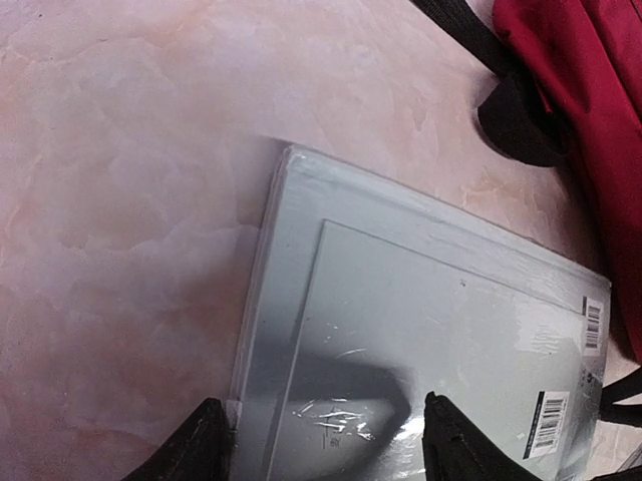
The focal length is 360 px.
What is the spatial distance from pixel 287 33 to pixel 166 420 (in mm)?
144

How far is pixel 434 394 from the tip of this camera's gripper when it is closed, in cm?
3.3

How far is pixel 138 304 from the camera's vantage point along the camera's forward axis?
3.59 inches

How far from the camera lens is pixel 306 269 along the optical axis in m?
0.087

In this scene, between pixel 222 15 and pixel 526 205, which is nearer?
pixel 222 15

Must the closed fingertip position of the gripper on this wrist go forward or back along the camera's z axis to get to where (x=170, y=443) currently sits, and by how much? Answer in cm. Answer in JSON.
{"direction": "back", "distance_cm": 2.7}

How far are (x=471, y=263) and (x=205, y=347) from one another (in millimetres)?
86

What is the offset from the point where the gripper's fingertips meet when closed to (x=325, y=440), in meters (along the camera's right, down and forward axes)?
(0.000, 0.001, -0.011)

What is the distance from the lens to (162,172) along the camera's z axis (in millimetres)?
99

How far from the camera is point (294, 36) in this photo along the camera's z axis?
12.6 centimetres

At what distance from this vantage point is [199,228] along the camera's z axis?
0.102 metres

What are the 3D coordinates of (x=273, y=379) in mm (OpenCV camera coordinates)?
(-12, 33, 81)

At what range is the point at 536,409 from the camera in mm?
113

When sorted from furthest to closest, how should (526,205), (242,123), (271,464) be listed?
(526,205)
(242,123)
(271,464)

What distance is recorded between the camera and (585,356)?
128 mm

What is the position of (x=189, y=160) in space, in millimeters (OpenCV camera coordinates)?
(-41, -25, 103)

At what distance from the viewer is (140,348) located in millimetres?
89

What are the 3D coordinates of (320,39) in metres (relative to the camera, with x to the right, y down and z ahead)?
(-0.001, -0.084, 0.131)

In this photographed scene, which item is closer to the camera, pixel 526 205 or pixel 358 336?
pixel 358 336

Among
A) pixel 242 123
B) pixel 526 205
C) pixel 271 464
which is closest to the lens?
pixel 271 464

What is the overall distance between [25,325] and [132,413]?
4.1cm

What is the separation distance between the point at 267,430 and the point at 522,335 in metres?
0.093

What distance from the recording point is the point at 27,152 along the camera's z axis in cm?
8.1

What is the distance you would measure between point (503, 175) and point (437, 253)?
94 mm

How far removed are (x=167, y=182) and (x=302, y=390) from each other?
7.1 centimetres

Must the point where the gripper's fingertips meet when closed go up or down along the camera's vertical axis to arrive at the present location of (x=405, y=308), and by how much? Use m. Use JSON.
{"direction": "up", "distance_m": 0.032}

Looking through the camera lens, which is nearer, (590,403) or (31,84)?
(31,84)
